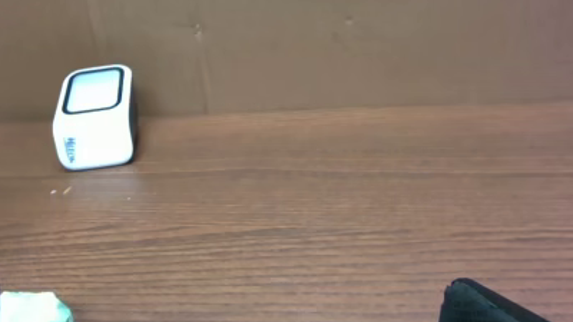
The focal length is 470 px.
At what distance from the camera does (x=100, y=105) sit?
0.520 meters

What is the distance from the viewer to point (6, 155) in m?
0.572

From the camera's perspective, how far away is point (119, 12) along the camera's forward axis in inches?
23.10

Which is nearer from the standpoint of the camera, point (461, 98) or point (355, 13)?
point (355, 13)

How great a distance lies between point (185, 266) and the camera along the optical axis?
0.376m

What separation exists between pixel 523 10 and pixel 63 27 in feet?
1.896

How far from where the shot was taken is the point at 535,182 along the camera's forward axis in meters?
0.457

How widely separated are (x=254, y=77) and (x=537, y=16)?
33.4cm

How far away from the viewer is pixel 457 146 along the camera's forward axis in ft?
1.706

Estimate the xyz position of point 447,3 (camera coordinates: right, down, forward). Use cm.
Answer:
(18.3, -18.2, 55.3)

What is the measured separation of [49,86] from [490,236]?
59.9cm

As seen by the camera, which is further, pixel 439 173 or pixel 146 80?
pixel 146 80

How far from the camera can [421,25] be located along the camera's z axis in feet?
1.861

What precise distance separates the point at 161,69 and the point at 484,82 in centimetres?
41.3

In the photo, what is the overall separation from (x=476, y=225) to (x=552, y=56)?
28.5 centimetres

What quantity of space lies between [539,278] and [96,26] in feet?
1.849

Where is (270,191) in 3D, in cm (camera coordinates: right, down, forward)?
(-1.8, 2.9, 46.7)

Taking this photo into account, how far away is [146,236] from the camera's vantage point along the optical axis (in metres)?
0.411

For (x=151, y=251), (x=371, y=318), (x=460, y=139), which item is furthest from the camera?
(x=460, y=139)

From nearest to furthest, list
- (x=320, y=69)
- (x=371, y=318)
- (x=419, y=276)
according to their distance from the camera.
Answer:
(x=371, y=318) < (x=419, y=276) < (x=320, y=69)

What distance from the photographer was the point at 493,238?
39.2cm

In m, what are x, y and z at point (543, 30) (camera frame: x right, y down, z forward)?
(0.288, -0.149, 0.561)

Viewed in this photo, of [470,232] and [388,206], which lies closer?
[470,232]
